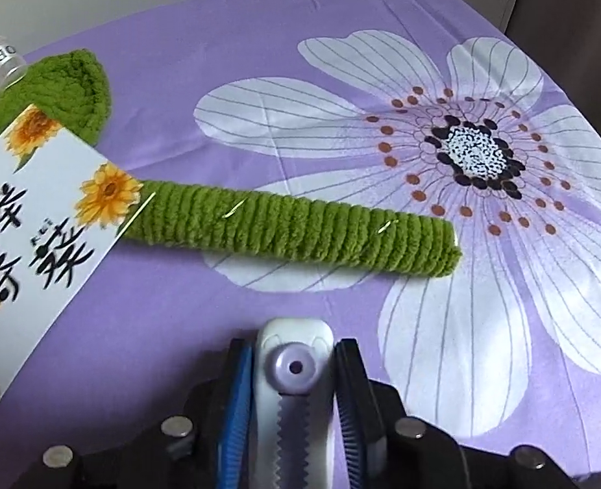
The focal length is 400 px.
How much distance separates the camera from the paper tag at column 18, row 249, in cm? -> 11.7 cm
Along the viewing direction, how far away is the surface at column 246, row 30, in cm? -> 23.1 cm
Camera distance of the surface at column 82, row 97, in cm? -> 18.1 cm
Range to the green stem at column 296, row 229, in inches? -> 5.1 in
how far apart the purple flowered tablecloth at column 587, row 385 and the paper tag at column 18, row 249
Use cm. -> 22.3 cm
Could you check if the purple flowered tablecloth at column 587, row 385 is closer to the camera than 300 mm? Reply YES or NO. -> YES
